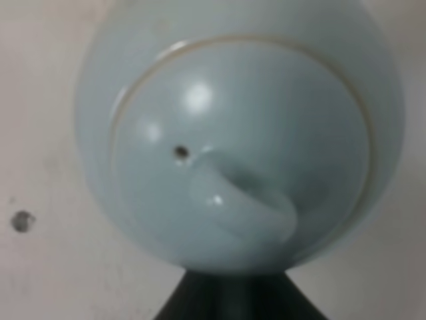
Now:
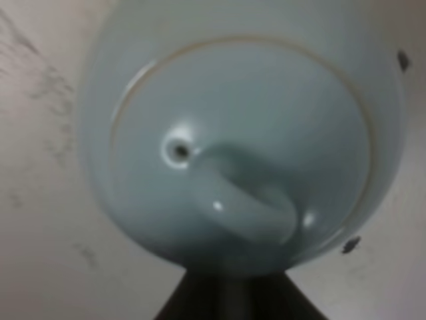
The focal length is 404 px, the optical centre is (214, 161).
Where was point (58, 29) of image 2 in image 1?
out of view
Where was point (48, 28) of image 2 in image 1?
out of view
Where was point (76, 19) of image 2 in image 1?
out of view
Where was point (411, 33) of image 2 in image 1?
out of view
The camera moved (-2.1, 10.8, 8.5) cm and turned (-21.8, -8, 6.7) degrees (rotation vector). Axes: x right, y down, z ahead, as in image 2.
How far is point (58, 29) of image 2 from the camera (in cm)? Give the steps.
In image 1: out of view, so can't triangulate
Estimated depth ~ 15.7 cm
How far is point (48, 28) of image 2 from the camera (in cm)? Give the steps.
In image 1: out of view, so can't triangulate
Estimated depth ~ 15.6 cm
